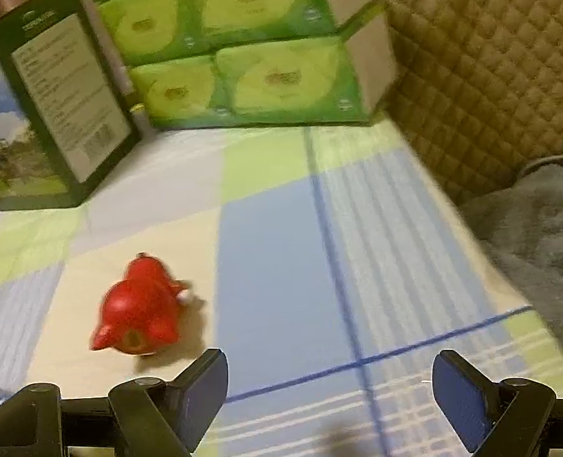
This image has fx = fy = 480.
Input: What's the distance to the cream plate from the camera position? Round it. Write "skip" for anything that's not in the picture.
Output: skip
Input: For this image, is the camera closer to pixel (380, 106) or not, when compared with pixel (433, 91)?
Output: yes
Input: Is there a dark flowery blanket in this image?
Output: no
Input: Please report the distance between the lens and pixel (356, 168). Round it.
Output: approximately 0.35m
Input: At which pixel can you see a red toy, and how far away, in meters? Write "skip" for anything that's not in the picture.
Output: (141, 306), 0.25m
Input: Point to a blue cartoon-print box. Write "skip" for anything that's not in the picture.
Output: skip
